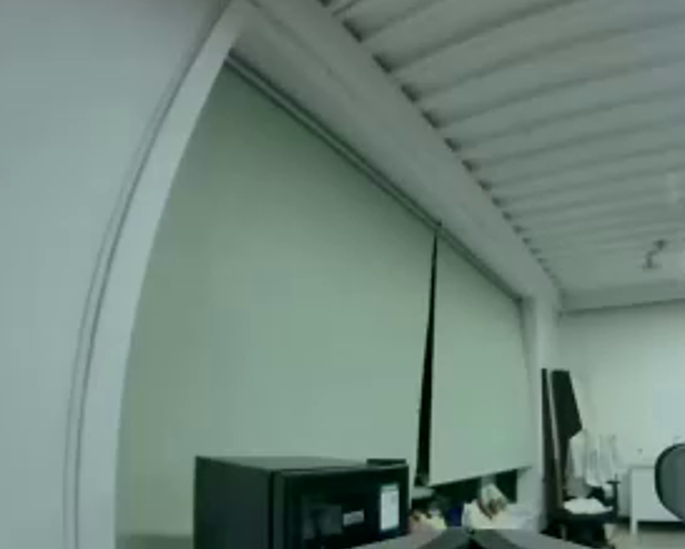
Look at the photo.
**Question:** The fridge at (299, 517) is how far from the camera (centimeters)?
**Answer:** It's roughly 66.6 cm from the lens.

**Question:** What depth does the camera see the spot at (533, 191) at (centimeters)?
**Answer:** It's 278.8 cm away.

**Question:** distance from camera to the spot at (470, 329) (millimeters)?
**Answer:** 2933 mm from the camera.

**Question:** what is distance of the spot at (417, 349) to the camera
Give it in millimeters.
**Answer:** That's 2389 mm.

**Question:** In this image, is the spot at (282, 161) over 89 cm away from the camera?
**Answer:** yes

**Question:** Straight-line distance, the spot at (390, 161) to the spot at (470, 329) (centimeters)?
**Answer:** Close to 148.6 cm.

